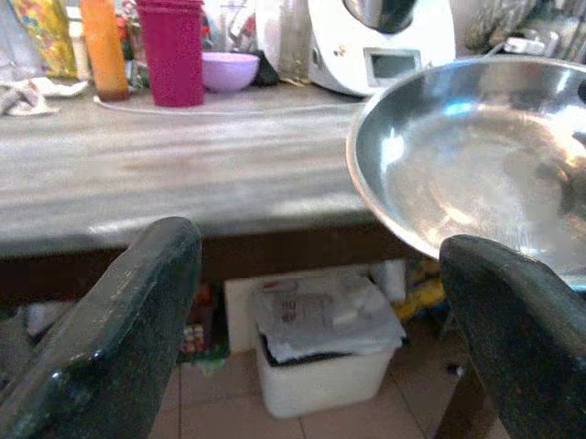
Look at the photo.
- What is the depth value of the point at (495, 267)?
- About 7.8 cm.
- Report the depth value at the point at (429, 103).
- About 23.1 cm.
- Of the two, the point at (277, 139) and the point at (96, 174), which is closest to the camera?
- The point at (96, 174).
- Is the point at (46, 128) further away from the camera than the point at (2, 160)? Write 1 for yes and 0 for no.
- 1
